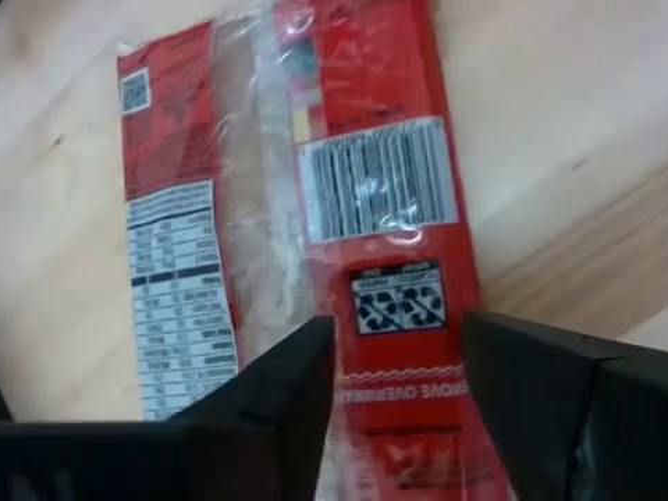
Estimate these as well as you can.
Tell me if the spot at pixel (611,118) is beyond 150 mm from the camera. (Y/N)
N
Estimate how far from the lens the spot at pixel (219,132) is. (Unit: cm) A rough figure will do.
13 cm
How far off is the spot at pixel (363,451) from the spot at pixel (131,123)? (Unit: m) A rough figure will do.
0.12 m
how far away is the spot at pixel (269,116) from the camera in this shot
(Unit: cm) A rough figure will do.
12 cm
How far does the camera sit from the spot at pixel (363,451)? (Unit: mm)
106 mm
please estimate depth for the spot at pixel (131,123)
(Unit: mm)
148 mm
